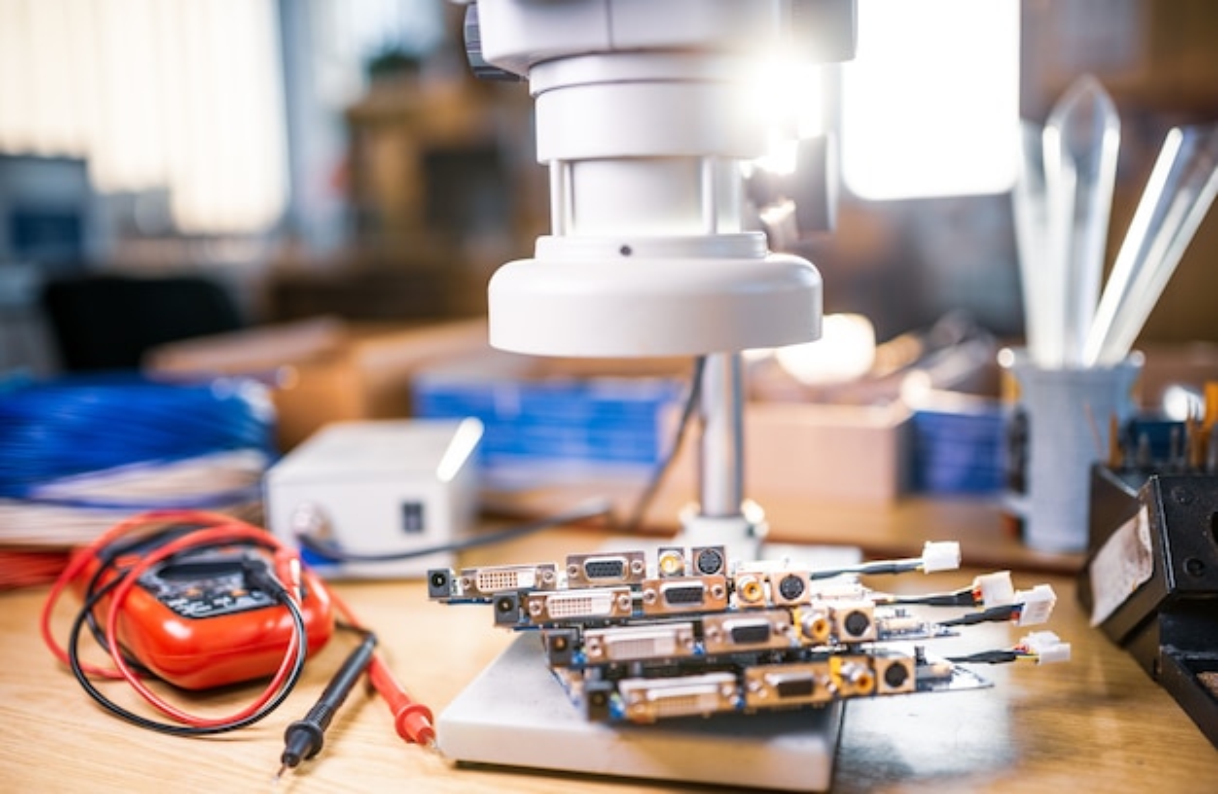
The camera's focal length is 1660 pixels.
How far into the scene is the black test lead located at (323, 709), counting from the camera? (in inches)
28.6

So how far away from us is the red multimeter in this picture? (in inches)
30.2

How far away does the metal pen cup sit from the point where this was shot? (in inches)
36.1

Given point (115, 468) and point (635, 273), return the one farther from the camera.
point (115, 468)

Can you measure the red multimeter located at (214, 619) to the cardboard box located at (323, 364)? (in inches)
19.7

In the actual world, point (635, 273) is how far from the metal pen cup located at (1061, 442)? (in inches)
13.8

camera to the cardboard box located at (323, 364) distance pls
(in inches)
49.3

